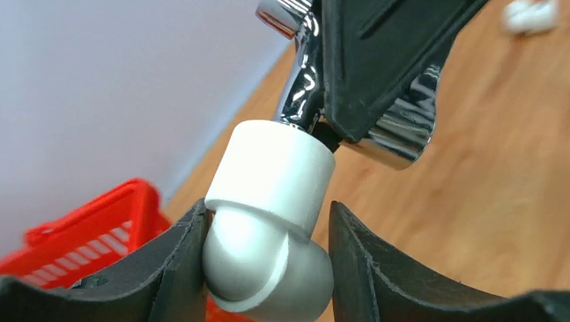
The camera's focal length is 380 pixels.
Q1. Depth reading at the spot at pixel (247, 8) (centimeters)?
A1. 77.9

Q2. Of the two, the spot at pixel (284, 77) and the spot at pixel (60, 25), which one is farther back?
A2. spot at pixel (284, 77)

Q3. Depth-wise, the spot at pixel (246, 299) or the spot at pixel (221, 127): which comes first?
A3. spot at pixel (246, 299)

